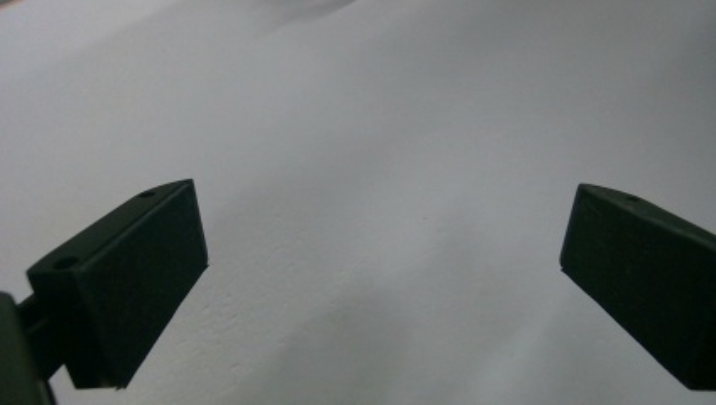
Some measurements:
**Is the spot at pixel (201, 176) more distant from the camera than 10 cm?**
yes

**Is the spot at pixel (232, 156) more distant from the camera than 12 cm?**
yes

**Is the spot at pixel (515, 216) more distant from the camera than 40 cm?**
no

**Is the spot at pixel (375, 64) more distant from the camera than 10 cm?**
yes

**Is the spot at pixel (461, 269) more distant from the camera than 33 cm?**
no

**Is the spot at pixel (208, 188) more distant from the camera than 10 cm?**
yes

